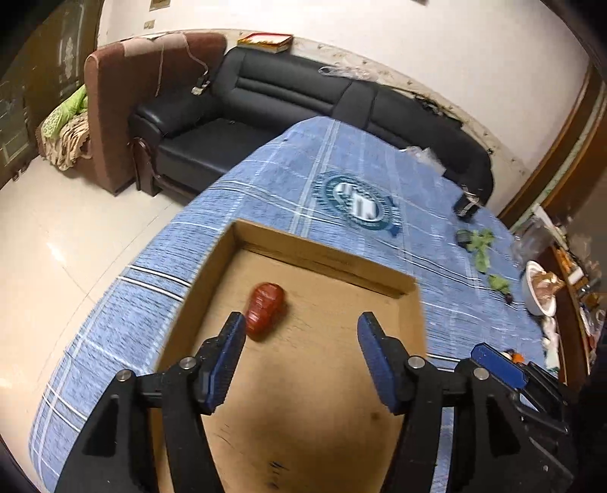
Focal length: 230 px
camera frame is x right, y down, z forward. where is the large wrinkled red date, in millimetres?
(-28, 36, 181)

